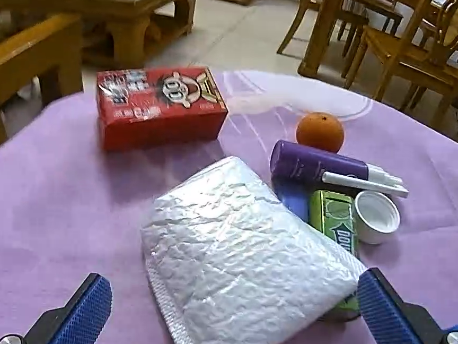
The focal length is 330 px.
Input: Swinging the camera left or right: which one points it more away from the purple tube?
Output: left
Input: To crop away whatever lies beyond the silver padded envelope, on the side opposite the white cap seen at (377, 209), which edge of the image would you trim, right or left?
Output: left
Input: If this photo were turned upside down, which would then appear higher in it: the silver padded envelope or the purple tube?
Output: the silver padded envelope
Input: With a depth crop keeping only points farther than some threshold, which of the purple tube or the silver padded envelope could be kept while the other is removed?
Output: the purple tube
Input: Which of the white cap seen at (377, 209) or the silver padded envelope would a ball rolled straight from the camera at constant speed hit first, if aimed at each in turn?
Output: the silver padded envelope
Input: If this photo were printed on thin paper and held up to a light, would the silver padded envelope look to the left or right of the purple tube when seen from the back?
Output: right
